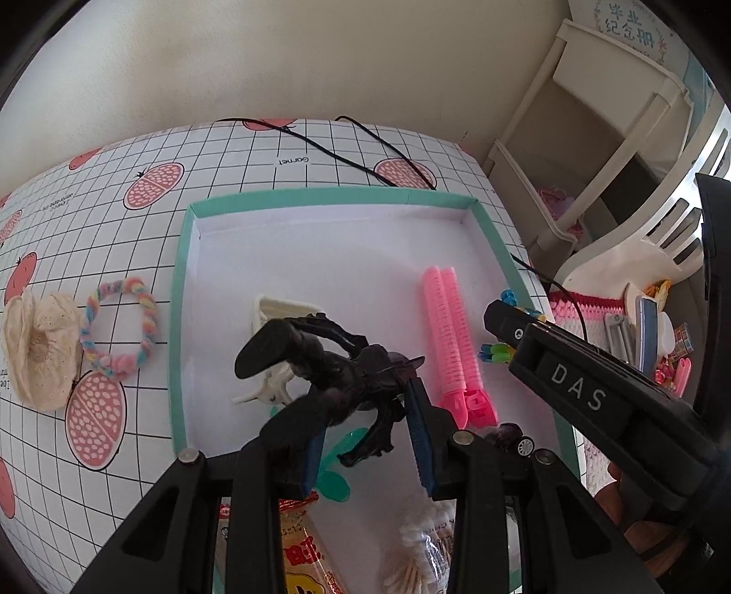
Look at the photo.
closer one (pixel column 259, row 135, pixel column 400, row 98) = pixel column 259, row 135
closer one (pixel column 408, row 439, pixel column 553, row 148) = pixel column 408, row 439
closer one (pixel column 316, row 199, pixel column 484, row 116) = pixel column 316, row 199
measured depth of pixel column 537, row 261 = 322 millimeters
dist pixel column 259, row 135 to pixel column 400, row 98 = 218 millimeters
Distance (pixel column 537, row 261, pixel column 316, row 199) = 300 millimeters
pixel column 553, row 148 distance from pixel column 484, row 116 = 150 millimeters
